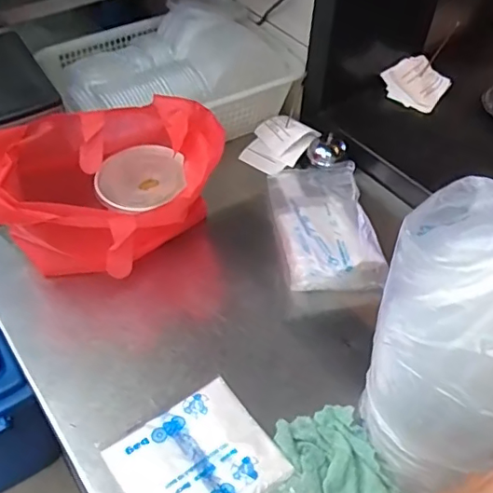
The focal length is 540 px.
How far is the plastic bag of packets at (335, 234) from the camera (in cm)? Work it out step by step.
Edge pixels: (310, 166), (341, 291)
True size ≈ 18.3 cm
Size in the image = √((341 − 310)² + (291 − 166)²) = 129 px
Distance from the camera = focal length × true size / size in the image = 540 × 18.3 / 129 = 76.6 cm
